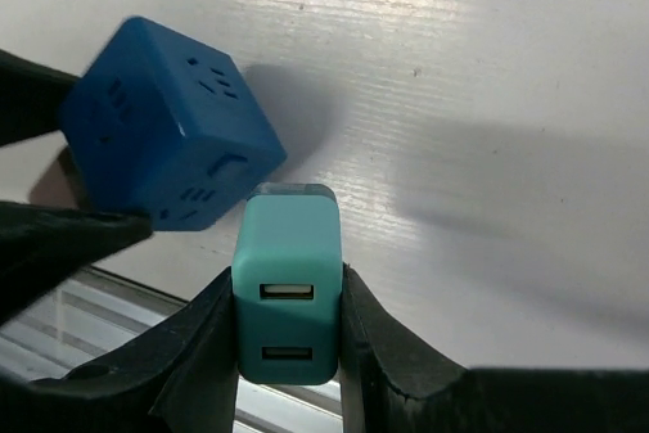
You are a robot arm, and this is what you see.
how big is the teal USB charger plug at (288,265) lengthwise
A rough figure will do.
6 centimetres.

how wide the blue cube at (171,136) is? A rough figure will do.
8 centimetres.

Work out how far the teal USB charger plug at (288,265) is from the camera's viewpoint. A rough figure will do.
12 centimetres.

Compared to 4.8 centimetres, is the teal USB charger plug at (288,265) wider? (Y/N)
N.

